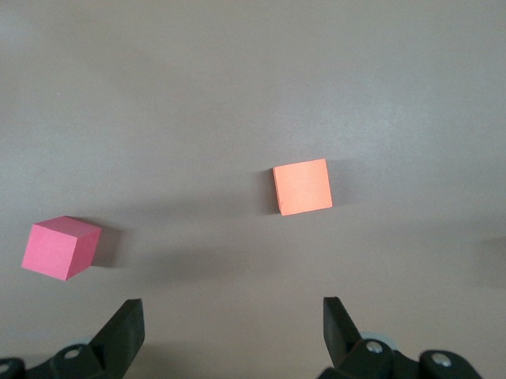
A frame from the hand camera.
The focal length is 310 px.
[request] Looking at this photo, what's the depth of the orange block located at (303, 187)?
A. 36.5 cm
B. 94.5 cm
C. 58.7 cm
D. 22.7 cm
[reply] A
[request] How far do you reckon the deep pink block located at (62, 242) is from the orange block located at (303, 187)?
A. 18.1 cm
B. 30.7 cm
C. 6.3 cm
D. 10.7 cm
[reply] B
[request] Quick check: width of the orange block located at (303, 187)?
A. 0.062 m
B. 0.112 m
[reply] A
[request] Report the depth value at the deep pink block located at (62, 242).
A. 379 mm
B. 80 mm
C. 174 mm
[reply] A
